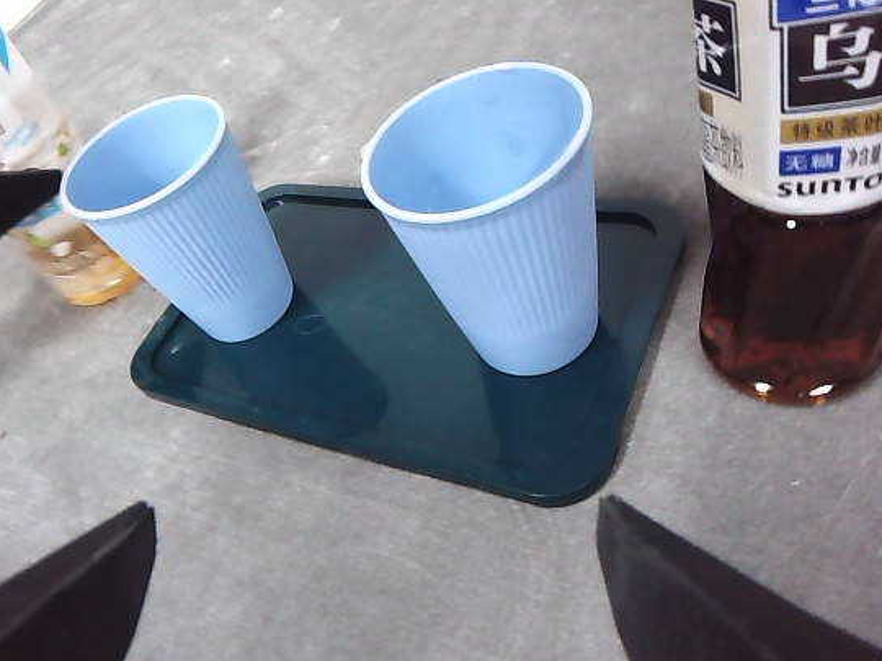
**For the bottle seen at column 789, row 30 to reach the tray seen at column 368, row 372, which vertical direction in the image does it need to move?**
down

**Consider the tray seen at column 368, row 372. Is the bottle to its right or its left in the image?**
right

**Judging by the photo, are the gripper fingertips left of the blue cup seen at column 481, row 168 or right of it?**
left

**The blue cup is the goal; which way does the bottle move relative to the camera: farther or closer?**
farther

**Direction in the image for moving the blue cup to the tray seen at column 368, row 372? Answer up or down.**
down

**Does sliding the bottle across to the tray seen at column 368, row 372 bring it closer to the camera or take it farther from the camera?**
farther

